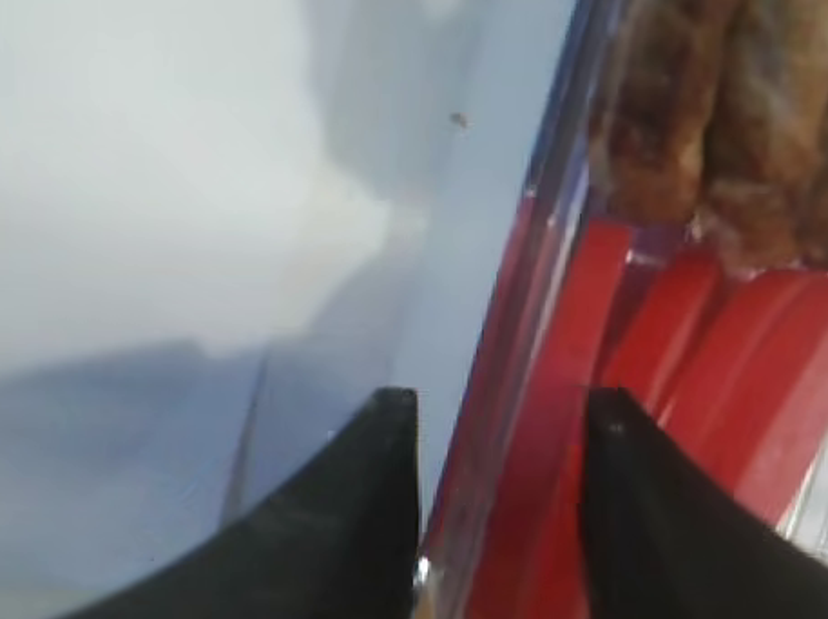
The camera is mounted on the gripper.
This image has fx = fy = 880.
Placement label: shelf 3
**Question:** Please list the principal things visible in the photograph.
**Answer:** Dark gripper fingers, clear-walled container, red pieces, brown pieces, pale surface

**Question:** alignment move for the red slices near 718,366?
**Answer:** right by 1.4 inches and up by 0.0 inches

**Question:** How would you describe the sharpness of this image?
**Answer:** Blurry, with soft detail

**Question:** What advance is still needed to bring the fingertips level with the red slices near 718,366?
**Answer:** 0.9 inches

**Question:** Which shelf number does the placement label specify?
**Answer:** Shelf 3

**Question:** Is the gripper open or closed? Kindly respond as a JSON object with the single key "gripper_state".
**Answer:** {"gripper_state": "open"}

